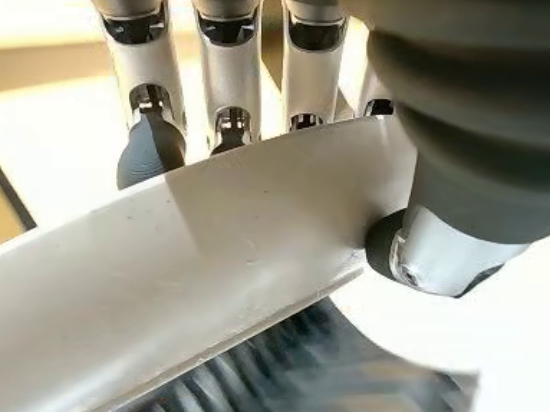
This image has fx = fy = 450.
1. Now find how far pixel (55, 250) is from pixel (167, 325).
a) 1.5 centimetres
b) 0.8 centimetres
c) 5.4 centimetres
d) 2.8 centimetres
d) 2.8 centimetres
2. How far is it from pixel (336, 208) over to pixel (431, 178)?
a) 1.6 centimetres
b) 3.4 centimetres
b) 3.4 centimetres
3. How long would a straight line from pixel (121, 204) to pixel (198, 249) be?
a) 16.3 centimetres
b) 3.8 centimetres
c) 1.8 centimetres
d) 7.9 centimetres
c) 1.8 centimetres
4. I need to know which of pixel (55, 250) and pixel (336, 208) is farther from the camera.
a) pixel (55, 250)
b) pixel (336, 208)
b) pixel (336, 208)
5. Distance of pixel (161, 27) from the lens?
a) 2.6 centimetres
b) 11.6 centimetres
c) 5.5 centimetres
b) 11.6 centimetres
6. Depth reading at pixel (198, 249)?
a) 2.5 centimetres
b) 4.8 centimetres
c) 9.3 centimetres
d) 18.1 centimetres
c) 9.3 centimetres
